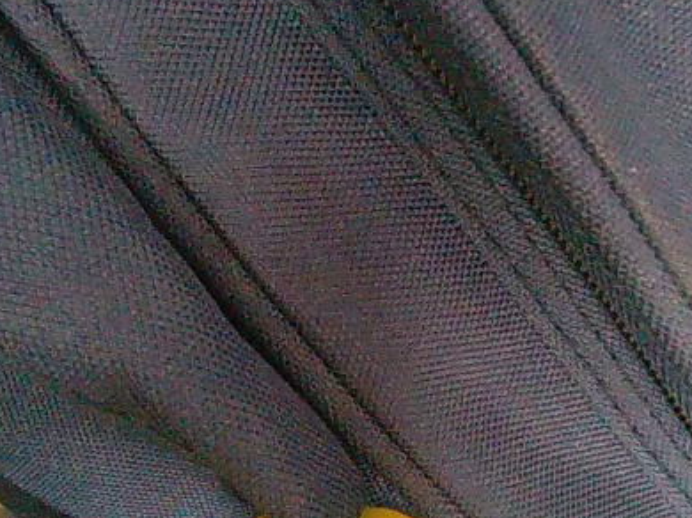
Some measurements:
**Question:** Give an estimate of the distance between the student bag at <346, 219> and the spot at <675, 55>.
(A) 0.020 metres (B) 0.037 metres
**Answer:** (B)

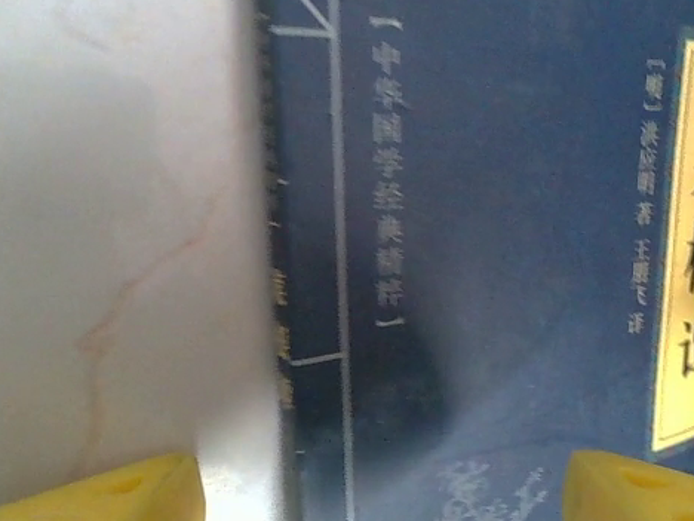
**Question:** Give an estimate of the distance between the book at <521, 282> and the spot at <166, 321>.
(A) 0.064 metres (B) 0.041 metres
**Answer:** (A)

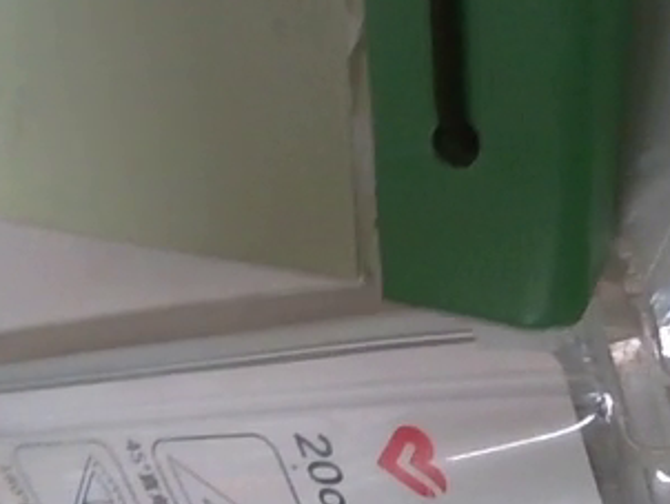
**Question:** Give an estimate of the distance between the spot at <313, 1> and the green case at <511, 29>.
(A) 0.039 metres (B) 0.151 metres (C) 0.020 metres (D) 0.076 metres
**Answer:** (C)

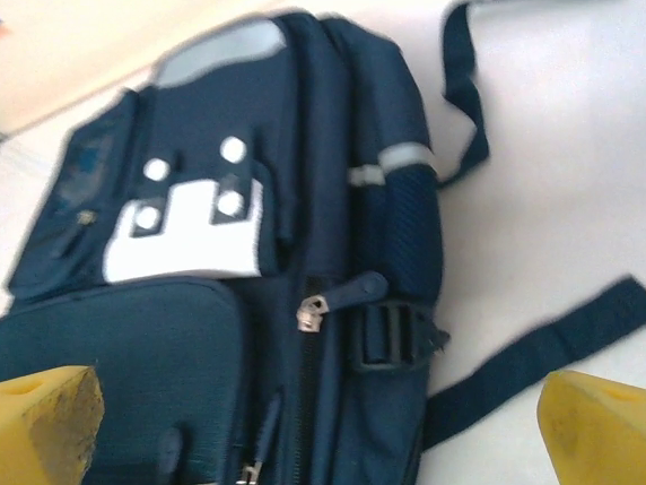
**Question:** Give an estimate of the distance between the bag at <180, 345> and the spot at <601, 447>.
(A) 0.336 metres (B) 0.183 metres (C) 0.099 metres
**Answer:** (B)

